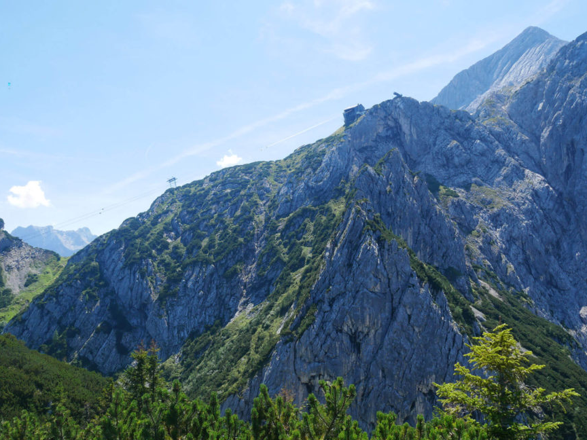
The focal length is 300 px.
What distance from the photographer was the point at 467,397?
53.5 ft

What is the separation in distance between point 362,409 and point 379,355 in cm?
988

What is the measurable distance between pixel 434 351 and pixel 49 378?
79.0 metres

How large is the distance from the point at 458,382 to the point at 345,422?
24.2 feet

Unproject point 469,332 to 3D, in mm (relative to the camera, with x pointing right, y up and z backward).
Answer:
(36140, -23452, -61863)

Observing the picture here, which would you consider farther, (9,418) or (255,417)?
(9,418)

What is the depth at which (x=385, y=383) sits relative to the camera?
5559 centimetres

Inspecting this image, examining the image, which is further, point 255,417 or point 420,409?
point 420,409

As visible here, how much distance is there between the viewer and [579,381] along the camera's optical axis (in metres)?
68.2

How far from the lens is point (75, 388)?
6293 cm

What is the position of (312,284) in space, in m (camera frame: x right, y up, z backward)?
(4.75, -16.84, -75.74)

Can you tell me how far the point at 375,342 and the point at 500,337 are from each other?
156 ft

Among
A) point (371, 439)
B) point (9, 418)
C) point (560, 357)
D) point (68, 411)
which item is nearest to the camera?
point (371, 439)

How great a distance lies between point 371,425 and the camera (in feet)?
175

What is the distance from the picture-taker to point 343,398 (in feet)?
50.3

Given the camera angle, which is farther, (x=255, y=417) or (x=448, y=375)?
(x=448, y=375)

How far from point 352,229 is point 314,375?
109 feet

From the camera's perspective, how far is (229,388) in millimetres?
63889

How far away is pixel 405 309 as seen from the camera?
2376 inches

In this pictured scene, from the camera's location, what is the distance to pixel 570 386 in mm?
65127

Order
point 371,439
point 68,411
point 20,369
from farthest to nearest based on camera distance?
point 20,369
point 68,411
point 371,439

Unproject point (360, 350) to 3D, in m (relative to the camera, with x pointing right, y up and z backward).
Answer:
(13.25, -26.23, -59.43)

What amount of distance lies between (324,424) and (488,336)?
403 inches
